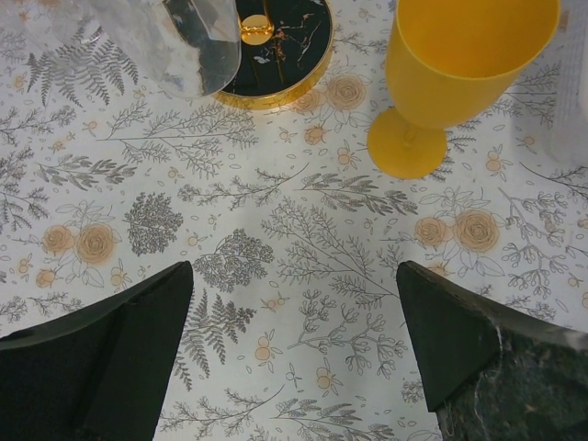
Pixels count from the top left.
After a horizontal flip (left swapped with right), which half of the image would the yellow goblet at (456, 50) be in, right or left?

Left

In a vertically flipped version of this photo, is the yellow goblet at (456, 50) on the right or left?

Right

